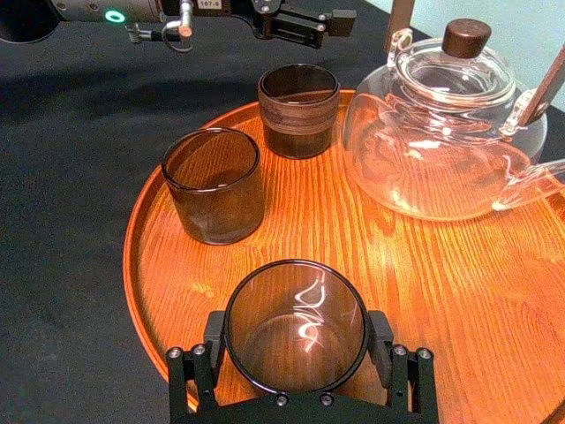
Point 80,12 to the cloth @ 71,221, how far, in centimetres?
Answer:
Just about 16.6cm.
Any idea how far point 162,68 is from point 327,187, in centimetres?
Answer:
30.9cm
Point 433,329 from point 391,192, distance, in centimetres?
Answer:
Just about 9.8cm.
Would you say point 433,329 is behind point 391,192, depth-wise, from the camera's view? Reply YES or NO.
Answer:
NO
